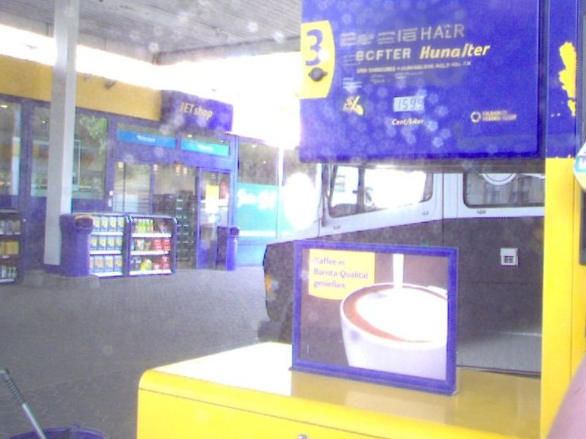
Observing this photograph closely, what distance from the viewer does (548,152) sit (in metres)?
1.18

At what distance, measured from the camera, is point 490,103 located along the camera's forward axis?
4.08 feet

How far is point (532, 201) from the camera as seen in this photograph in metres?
1.20

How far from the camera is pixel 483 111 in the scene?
1.25 m

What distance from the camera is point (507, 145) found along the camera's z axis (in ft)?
4.07
